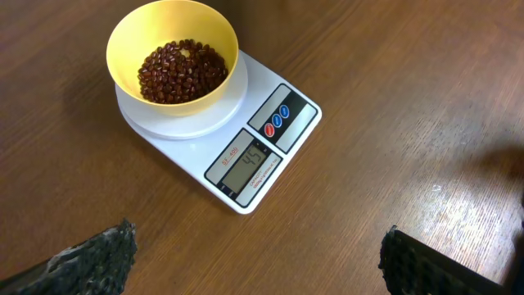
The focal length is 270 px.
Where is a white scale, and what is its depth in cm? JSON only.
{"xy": [264, 80], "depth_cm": 31.3}
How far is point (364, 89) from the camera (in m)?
0.344
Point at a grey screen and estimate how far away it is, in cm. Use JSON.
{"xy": [248, 161], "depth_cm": 28.4}
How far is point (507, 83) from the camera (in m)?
0.362
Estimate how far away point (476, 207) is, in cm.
30.3
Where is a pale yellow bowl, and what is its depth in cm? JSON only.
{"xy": [132, 37], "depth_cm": 26.3}
